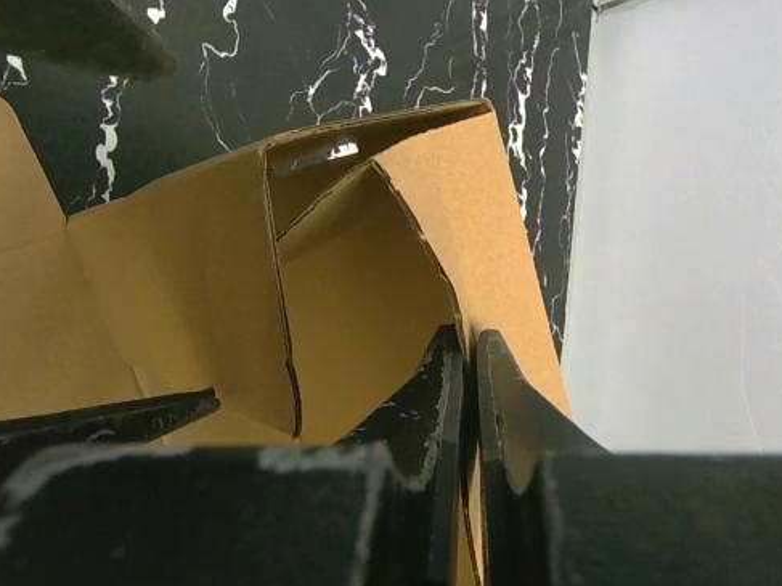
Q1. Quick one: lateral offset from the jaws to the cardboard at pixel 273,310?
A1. 0.043 metres to the left, roughly.

